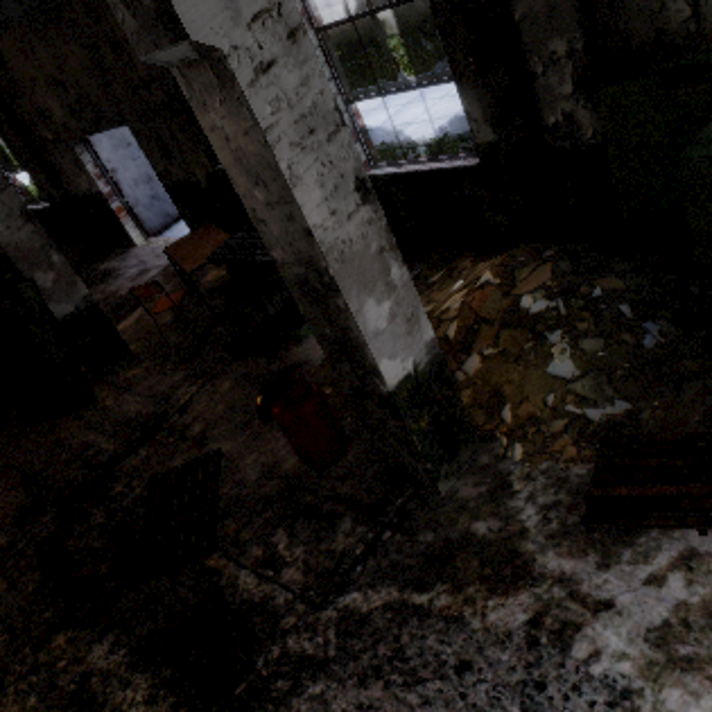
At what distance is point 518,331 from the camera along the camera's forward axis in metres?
5.88

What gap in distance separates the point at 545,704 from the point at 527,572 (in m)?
0.90

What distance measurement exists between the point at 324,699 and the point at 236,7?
392cm

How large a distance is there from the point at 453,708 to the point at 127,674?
262 centimetres

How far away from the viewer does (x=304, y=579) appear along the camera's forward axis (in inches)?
206

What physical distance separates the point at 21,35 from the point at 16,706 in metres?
10.8

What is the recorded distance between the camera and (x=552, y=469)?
16.9ft

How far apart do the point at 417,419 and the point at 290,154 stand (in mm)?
1980

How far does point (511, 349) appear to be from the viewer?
586 centimetres

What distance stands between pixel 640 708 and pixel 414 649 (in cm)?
136

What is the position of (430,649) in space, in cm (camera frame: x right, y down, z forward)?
(46, 184, 430)

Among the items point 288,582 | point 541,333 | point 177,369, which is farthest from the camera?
point 177,369

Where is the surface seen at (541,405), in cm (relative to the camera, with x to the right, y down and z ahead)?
(143, 42, 558)

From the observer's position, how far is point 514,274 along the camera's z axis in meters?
6.26

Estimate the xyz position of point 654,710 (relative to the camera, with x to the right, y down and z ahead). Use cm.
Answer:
(151, 181, 348)

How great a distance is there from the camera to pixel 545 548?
15.0 ft

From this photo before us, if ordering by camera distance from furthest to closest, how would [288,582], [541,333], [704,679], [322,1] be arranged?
[322,1] > [541,333] > [288,582] > [704,679]

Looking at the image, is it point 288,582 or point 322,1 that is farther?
point 322,1

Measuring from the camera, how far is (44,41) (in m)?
11.9

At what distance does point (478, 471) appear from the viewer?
17.8ft

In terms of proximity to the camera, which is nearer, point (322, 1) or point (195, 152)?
point (195, 152)

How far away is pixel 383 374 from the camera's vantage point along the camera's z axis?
4.80 meters

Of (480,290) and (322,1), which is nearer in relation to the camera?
(480,290)
